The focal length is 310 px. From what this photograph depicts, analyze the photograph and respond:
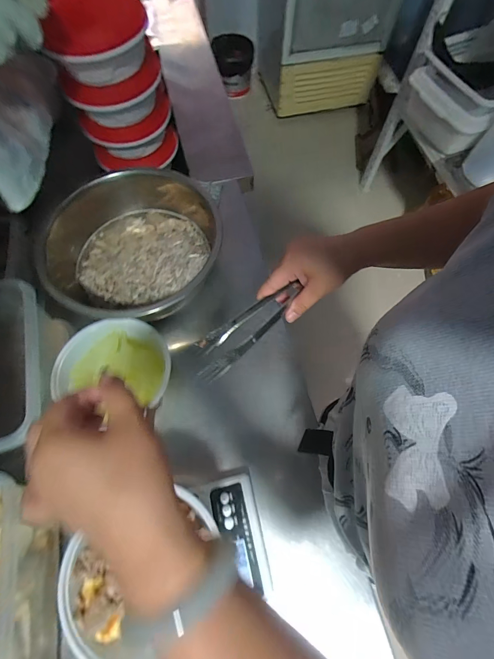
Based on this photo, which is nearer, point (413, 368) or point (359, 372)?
point (413, 368)

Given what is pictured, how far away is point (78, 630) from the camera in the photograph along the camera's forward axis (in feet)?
0.99

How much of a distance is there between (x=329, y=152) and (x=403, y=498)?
7.734 feet

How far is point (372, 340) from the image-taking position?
253mm

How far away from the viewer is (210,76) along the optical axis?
0.83 m

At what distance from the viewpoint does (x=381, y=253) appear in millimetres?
370

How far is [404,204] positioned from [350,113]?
838 mm

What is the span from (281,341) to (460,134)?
3.635ft

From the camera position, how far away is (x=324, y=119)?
208.0 centimetres

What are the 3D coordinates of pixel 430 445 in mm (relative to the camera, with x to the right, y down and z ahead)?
(109, 69, 187)

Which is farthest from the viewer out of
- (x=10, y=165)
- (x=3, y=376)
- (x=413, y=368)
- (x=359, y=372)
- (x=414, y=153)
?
(x=414, y=153)

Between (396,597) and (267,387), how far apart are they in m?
0.35

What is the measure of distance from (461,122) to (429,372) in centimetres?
128.0

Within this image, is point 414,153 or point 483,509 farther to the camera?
point 414,153

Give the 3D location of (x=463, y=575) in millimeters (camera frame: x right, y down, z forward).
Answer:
(103, 117, 148)

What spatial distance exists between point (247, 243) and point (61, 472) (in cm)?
57.1

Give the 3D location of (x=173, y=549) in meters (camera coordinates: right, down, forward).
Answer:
(-0.038, 0.113, 0.161)

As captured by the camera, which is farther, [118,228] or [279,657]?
[118,228]

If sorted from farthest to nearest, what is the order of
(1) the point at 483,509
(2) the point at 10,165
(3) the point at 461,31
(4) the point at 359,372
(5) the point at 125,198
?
(3) the point at 461,31, (5) the point at 125,198, (2) the point at 10,165, (4) the point at 359,372, (1) the point at 483,509

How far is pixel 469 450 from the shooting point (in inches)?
6.70

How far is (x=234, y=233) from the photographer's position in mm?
666

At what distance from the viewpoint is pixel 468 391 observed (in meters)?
0.18

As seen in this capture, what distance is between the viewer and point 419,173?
169.0 centimetres
